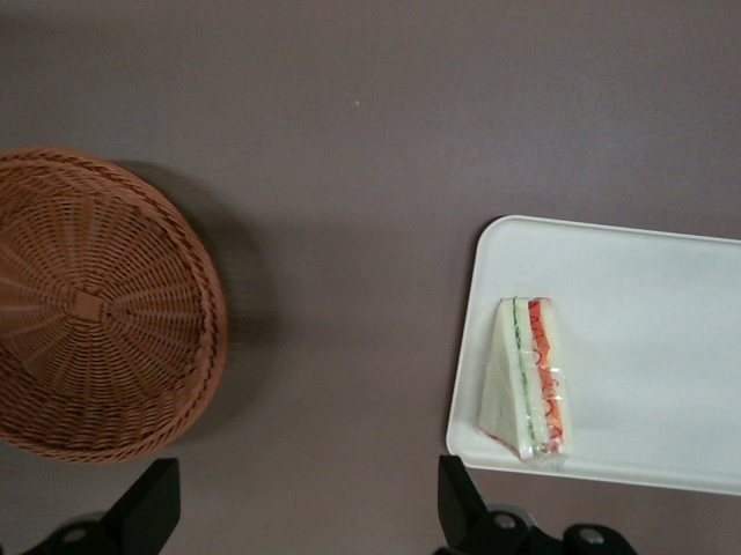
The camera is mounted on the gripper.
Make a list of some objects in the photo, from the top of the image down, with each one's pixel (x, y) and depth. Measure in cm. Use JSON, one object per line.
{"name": "white tray", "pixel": [650, 323], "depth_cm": 44.1}
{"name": "brown wicker basket", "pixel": [114, 327], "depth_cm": 44.0}
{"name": "wrapped sandwich", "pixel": [525, 408], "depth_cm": 37.8}

